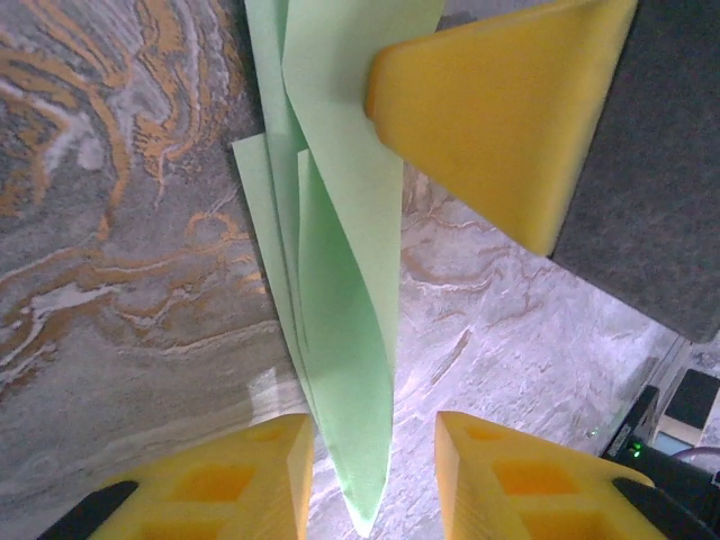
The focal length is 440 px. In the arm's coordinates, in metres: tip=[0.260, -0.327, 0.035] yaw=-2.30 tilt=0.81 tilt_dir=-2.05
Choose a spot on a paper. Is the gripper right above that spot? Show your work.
Paper: pixel (323, 203)
Going straight down, the gripper lands at: (320, 405)
Offset right in the image ≈ 0.000 m
Offset up in the image ≈ 0.048 m
Image right, in the arm's axes = (cos(yaw), sin(yaw)) = (cos(-2.30), sin(-2.30)) = (-0.666, -0.746)
Image up, in the arm's axes = (-sin(yaw), cos(yaw)) = (0.746, -0.666)
Move = offset right * image right + offset up * image up = 0.000 * (-0.666, -0.746) + 0.048 * (0.746, -0.666) = (0.036, -0.032) m
Target = tip + move = (0.260, -0.327) + (0.036, -0.032) = (0.296, -0.359) m
Length of the move = sqrt(0.036^2 + (-0.032)^2) = 0.048 m
Lined up (within 0.02 m)? 0.048 >= 0.02, so no
